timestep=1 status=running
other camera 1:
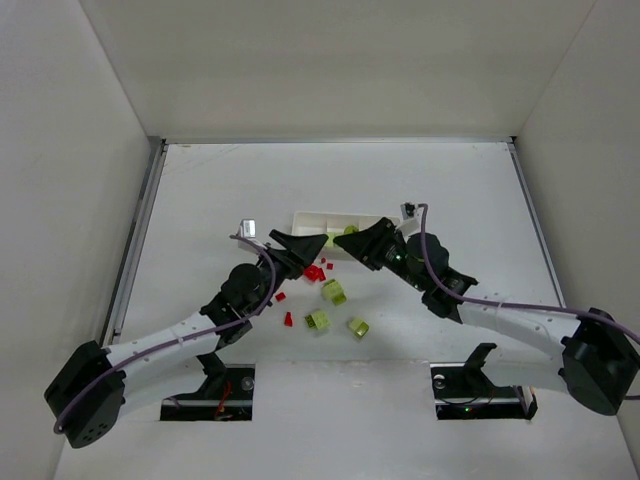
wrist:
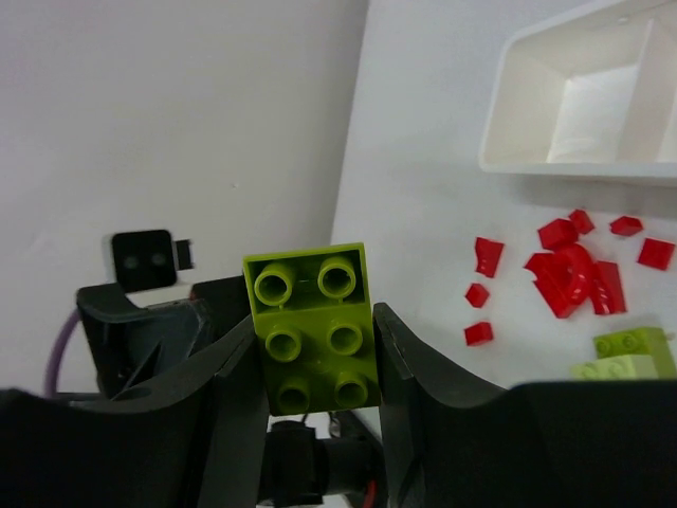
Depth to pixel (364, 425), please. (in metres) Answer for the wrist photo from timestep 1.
0.532 m
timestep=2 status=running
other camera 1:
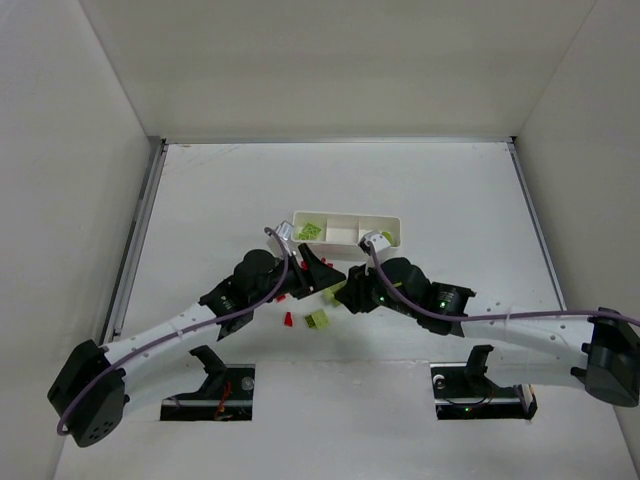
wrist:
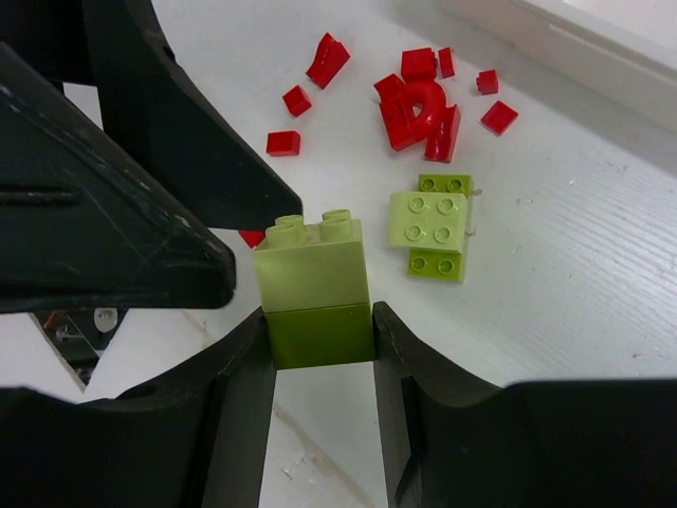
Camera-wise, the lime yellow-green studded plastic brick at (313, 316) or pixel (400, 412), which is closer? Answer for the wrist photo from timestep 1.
pixel (400, 412)
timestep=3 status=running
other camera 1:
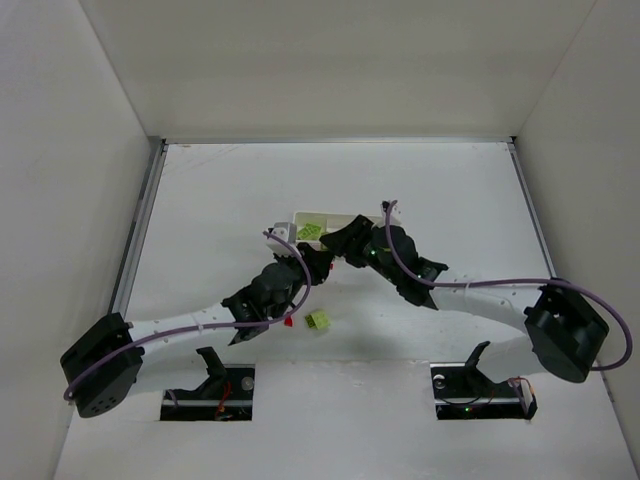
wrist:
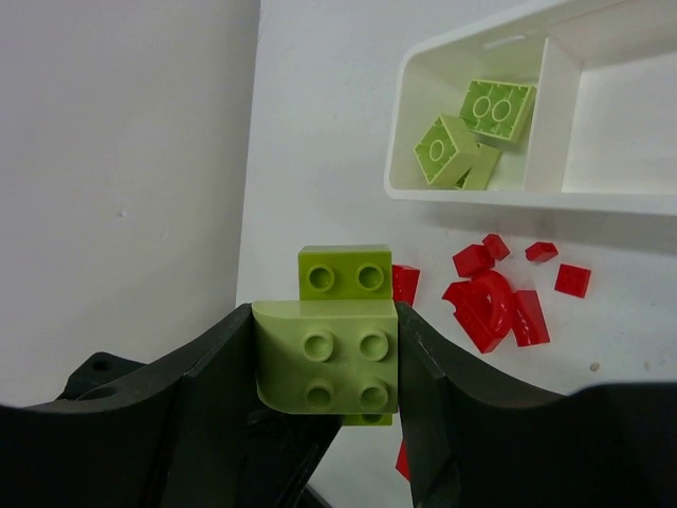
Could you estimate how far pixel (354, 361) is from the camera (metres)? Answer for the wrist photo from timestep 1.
0.116 m
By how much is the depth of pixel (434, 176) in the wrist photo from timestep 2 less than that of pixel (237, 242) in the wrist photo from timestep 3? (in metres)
0.486 m
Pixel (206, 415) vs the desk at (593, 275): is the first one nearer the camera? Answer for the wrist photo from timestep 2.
yes
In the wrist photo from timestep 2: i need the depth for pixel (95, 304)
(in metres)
0.087 m
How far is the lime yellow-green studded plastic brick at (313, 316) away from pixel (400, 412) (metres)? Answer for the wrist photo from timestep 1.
0.042 m
